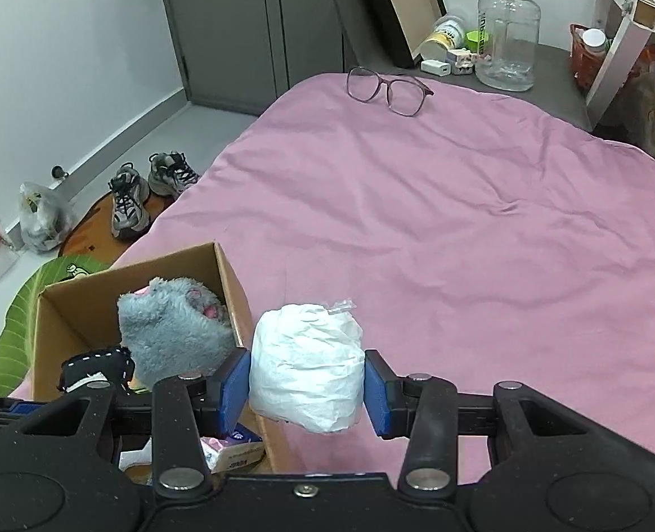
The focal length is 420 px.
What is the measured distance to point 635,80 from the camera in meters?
0.688

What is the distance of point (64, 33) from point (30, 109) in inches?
10.58

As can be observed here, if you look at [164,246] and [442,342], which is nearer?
[442,342]

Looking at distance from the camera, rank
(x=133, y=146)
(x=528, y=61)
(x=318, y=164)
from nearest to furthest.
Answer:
(x=318, y=164)
(x=528, y=61)
(x=133, y=146)

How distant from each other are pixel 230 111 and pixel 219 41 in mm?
291

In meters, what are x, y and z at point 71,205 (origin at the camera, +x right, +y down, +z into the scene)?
(-0.845, -0.198, 1.199)

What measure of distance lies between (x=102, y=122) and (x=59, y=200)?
0.359 m

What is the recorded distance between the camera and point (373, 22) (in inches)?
28.38

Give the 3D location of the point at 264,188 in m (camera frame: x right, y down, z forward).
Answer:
(-0.072, -0.089, 0.474)

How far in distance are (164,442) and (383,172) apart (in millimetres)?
447

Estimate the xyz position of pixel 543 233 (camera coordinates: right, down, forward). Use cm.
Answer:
(23.2, -3.4, 40.9)

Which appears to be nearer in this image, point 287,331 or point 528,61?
point 287,331

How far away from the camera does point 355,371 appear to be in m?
0.127

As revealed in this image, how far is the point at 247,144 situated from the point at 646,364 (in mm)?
526

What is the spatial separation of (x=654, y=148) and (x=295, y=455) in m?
0.973

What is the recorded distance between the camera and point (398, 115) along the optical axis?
0.553 m

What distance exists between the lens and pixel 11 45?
837 mm

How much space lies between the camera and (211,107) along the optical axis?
1579mm

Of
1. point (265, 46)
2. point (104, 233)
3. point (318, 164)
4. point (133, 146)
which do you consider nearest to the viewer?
point (318, 164)

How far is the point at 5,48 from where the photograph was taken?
82.4 centimetres

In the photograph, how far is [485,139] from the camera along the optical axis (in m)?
0.515

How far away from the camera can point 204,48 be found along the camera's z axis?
1.386 meters

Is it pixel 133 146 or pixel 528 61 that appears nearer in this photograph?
pixel 528 61
